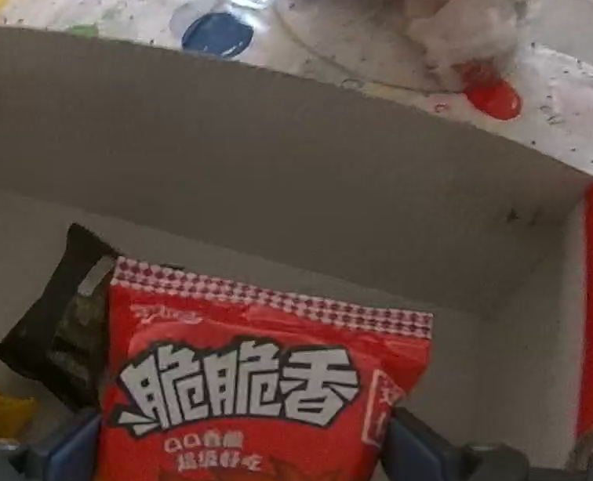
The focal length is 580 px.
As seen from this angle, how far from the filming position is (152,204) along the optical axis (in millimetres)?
259

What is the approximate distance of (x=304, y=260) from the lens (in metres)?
0.26

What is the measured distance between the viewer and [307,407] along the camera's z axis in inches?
5.19

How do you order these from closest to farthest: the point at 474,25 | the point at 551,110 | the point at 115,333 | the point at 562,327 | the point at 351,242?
1. the point at 115,333
2. the point at 562,327
3. the point at 351,242
4. the point at 474,25
5. the point at 551,110

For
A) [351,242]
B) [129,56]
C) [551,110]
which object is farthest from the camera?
[551,110]

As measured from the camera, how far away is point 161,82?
20.2 centimetres

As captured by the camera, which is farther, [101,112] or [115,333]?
[101,112]

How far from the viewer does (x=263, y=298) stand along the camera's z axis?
0.504 ft

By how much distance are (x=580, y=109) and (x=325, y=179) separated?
23.9cm

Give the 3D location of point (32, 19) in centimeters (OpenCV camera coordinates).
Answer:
(-18.4, -16.2, 36.6)

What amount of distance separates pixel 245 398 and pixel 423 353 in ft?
0.16

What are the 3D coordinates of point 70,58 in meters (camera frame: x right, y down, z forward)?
(-0.083, -0.070, 0.201)

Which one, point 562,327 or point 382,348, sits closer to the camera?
point 382,348

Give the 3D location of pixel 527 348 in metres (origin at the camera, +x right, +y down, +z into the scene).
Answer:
(0.083, 0.037, 0.195)

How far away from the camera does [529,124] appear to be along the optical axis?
0.34 metres

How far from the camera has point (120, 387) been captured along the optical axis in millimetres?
131

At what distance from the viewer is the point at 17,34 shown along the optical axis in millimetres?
196

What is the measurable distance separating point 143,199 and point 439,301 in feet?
0.47

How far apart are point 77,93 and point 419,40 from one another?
0.20 m

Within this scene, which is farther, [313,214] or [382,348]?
[313,214]

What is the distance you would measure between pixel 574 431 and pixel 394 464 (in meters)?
0.06

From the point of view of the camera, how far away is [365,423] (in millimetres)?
131
